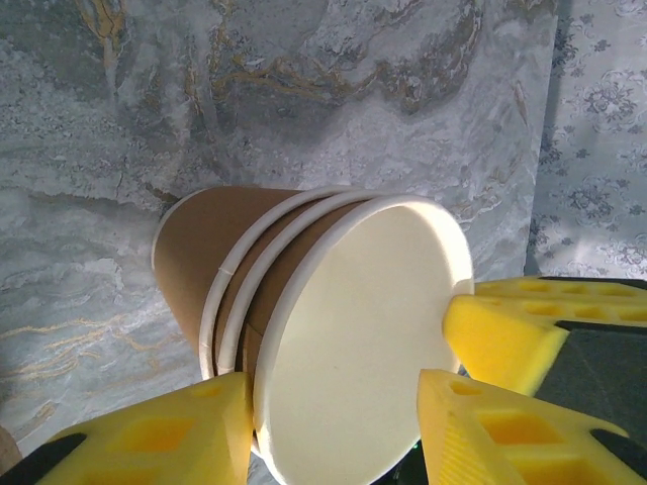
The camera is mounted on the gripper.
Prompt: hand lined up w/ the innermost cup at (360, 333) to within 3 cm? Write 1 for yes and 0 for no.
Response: 1

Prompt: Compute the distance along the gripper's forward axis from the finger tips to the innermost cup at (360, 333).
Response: 3.7 cm.

